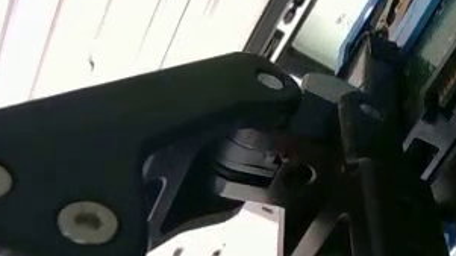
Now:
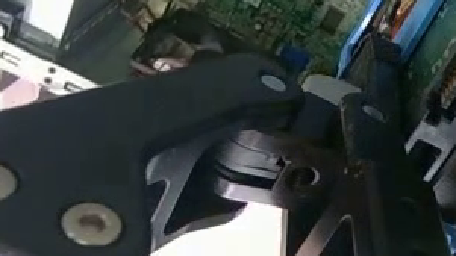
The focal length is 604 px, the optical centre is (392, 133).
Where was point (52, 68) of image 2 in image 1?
hidden
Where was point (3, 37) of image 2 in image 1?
hidden
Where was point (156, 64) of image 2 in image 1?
hidden
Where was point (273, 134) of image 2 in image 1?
on the gripper
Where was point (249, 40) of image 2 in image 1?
out of view
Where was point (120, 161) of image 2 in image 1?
on the gripper
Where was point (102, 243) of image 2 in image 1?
on the gripper
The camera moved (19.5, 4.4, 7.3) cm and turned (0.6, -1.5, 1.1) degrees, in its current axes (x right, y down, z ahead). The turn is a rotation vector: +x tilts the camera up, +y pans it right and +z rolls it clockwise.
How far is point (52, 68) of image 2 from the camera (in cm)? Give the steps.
In image 1: hidden, so can't triangulate
Depth ≈ 34.4 cm
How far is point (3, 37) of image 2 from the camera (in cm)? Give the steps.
In image 1: hidden, so can't triangulate
Depth ≈ 33.6 cm
